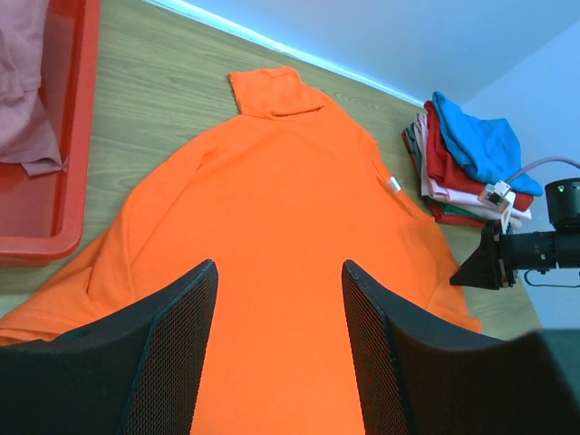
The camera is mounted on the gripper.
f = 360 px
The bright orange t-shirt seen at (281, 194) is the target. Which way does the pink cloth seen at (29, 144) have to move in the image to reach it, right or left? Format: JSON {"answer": "right"}
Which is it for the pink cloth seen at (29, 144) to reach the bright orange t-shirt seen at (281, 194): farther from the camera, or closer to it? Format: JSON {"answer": "farther"}
